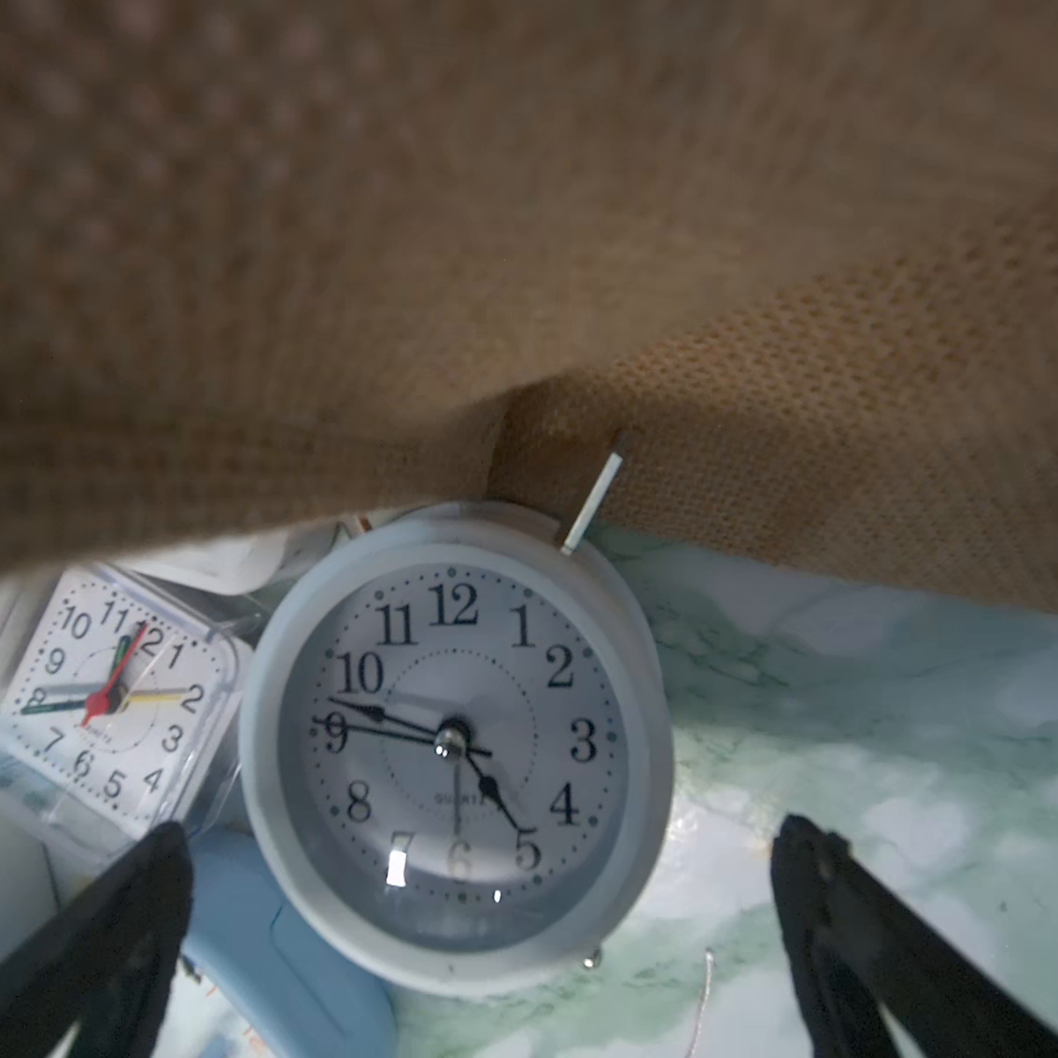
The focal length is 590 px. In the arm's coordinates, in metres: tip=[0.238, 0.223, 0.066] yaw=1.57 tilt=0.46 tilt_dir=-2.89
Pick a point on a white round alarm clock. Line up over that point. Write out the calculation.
White round alarm clock: at (455, 741)
Going straight down, the gripper lands at: (473, 800)
Error right in the image ~ -0.003 m
Error up in the image ~ 0.011 m
Image right, in the arm's axes = (cos(yaw), sin(yaw)) = (cos(1.57), sin(1.57)) = (0.001, 1.000)
Image up, in the arm's axes = (-sin(yaw), cos(yaw)) = (-1.000, 0.001)
Move = error right * image right + error up * image up = -0.003 * (0.001, 1.000) + 0.011 * (-1.000, 0.001) = (-0.011, -0.003) m
New position = tip + move = (0.238, 0.223) + (-0.011, -0.003) = (0.227, 0.220) m
Length of the move = sqrt((-0.011)**2 + (-0.003)**2) = 0.011 m
Lined up to begin with (within 0.02 m)? 0.011 < 0.02, so yes
